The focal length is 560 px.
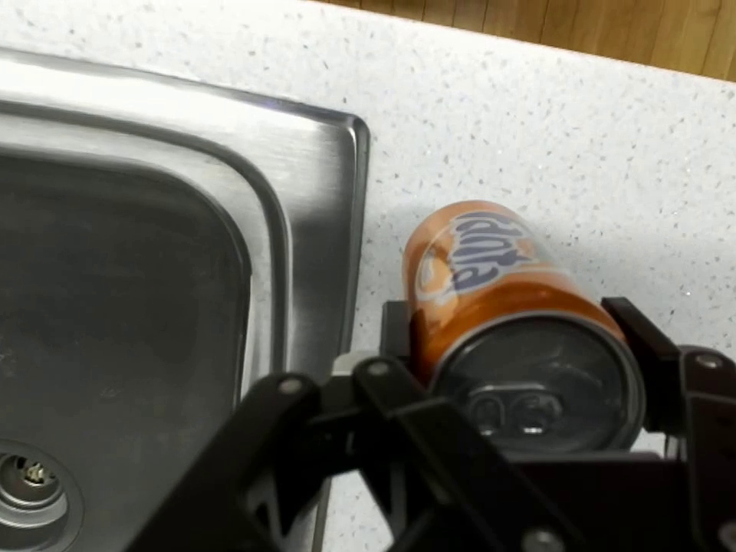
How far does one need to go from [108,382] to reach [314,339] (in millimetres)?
216

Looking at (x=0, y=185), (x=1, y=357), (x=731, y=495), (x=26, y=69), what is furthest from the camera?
(x=1, y=357)

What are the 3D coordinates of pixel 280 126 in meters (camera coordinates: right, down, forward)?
(-0.037, -0.064, 0.242)

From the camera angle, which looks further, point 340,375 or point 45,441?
point 45,441

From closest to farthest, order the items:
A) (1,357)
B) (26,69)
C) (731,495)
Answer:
(731,495) → (26,69) → (1,357)

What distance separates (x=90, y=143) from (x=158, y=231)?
5.49 inches

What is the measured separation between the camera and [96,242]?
38.1 centimetres

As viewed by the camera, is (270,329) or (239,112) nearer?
(239,112)

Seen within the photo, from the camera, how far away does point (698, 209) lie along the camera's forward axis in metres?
0.27

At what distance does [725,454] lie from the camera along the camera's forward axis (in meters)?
0.08

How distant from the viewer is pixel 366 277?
0.27 meters

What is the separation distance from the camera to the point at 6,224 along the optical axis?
375 mm

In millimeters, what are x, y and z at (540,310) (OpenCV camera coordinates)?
(41, 8, 132)

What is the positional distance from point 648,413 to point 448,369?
0.05 metres

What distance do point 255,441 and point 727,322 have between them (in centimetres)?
28.1

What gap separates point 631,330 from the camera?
0.14 meters

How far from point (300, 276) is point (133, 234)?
171mm

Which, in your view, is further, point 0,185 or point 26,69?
point 0,185

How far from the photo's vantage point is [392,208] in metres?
0.26

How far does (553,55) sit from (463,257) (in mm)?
131

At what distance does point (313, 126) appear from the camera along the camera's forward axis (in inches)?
9.54

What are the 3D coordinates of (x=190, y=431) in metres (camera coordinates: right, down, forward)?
(-0.131, 0.115, 0.426)

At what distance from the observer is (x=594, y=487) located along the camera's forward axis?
8.7 centimetres
